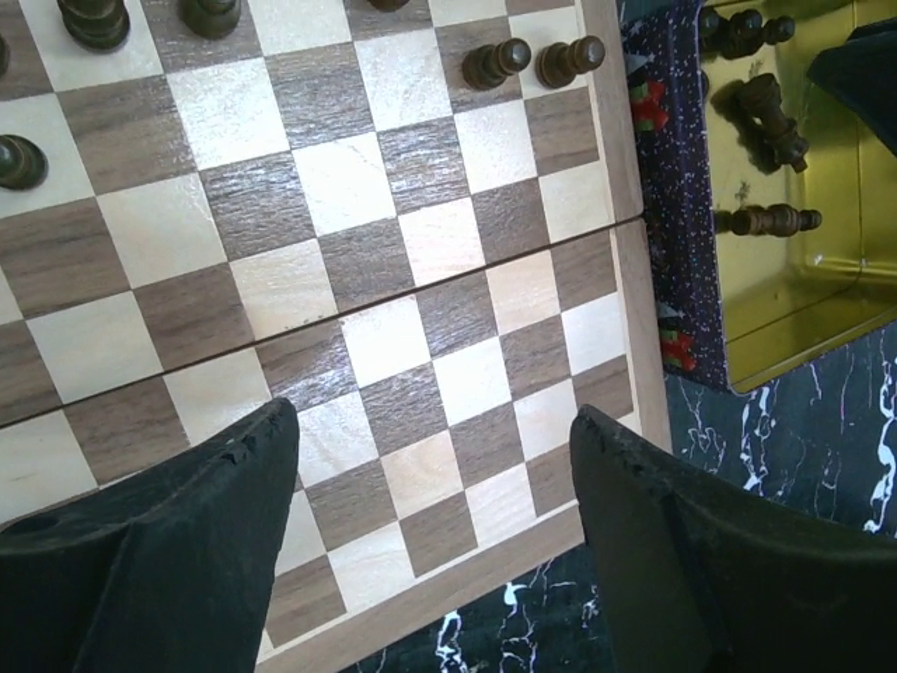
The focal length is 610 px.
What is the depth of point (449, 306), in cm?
23.6
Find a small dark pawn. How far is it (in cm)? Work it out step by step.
Pixel: (573, 59)
Endpoints: (538, 77), (601, 41)
Apparent size = √((601 − 538)² + (77 − 41)²) = 73 px
Real size ≈ 2.8 cm
Depth = focal length × real size / apparent size = 610 × 2.8 / 73 = 23.4 cm
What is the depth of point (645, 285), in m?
0.274
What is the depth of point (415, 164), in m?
0.219
